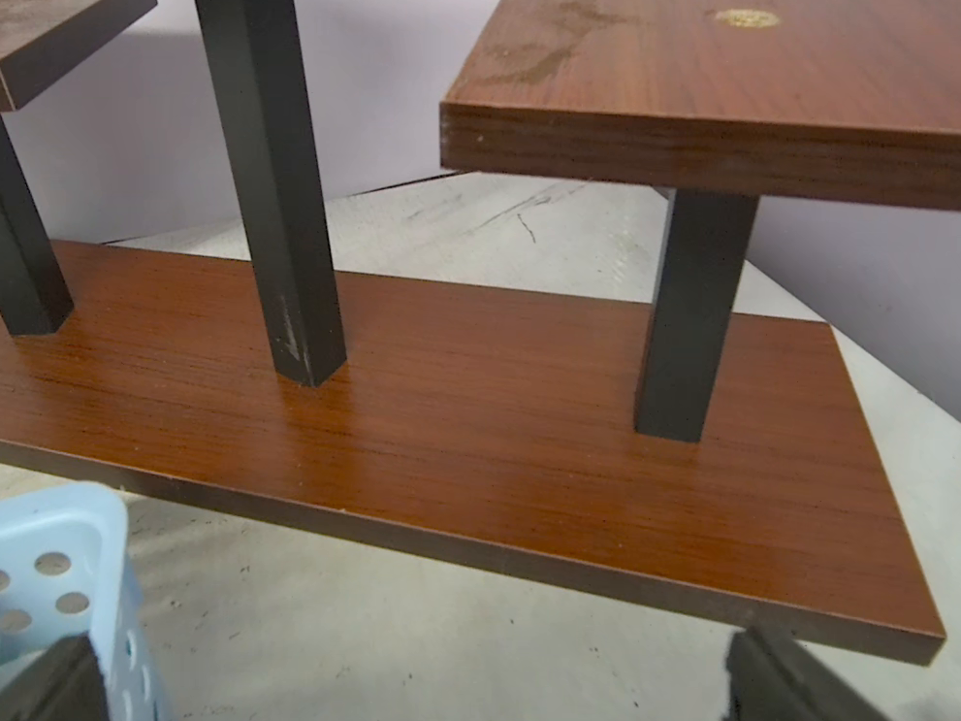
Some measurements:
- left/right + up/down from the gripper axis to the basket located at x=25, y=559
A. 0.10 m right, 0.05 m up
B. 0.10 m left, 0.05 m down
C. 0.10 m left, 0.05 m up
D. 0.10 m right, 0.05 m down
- B
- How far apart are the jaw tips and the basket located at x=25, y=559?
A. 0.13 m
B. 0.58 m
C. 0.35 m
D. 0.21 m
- A
